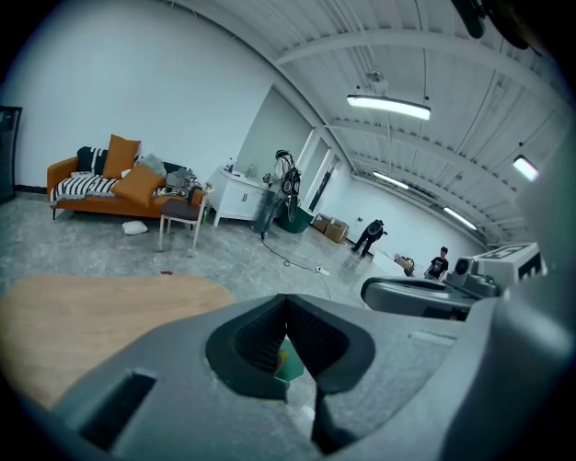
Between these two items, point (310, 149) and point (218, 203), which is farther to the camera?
point (310, 149)

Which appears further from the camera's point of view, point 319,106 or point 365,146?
point 365,146

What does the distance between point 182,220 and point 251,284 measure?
85.2cm

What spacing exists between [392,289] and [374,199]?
19.207 feet

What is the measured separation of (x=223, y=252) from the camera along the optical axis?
1489mm

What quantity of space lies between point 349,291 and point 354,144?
3.88m

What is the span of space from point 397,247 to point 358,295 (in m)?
3.76

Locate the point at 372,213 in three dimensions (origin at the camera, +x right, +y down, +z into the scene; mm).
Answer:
(3234, -614, 4863)

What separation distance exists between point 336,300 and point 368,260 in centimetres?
317.5

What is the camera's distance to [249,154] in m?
2.20

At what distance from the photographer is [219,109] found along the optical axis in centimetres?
141.7

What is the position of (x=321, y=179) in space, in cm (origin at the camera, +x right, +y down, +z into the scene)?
(103.2, -154.2, 402.7)

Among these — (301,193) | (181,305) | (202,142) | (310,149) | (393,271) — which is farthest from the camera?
(301,193)

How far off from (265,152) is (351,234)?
4493 mm

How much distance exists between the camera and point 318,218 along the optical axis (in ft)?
15.67

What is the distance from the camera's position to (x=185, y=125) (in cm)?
125.8

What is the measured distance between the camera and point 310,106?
235.0cm

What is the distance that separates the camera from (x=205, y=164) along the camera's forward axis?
1.74 meters

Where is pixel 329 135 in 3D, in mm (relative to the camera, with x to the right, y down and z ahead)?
(1159, -2574, 3247)

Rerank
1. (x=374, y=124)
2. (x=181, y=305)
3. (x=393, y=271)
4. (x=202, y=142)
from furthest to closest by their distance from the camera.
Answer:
(x=374, y=124), (x=393, y=271), (x=202, y=142), (x=181, y=305)

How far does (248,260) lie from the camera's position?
159.1 centimetres

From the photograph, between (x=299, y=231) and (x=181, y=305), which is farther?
(x=299, y=231)

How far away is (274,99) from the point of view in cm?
189.8
